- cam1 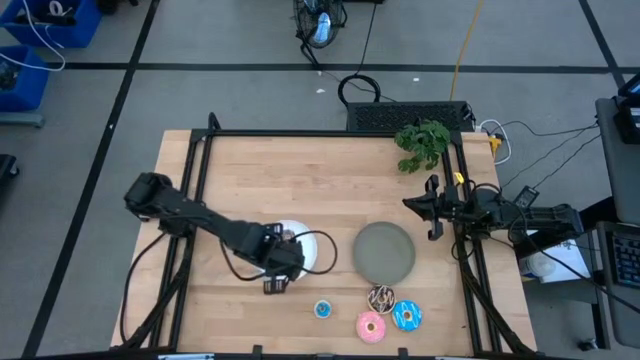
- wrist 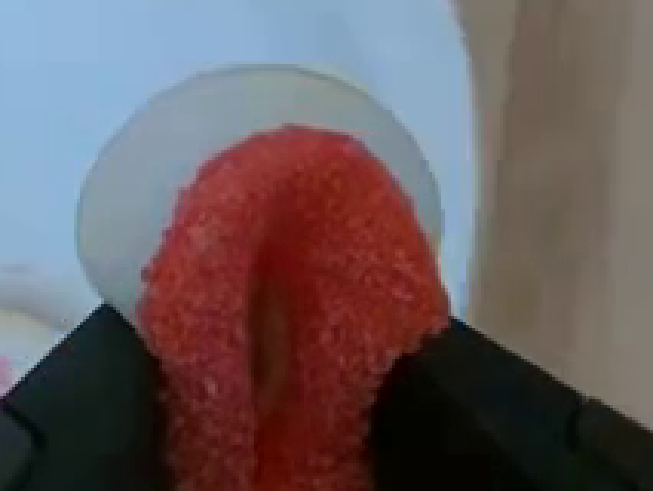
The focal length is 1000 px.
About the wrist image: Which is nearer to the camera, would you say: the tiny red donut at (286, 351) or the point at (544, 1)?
The tiny red donut at (286, 351).
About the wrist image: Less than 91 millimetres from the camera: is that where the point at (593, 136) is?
Nope.
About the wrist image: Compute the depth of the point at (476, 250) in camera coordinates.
About 219 millimetres.
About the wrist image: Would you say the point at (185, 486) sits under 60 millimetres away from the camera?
Nope.
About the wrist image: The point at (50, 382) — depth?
About 79 millimetres.
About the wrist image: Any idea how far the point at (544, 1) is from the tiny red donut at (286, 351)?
About 135 millimetres.
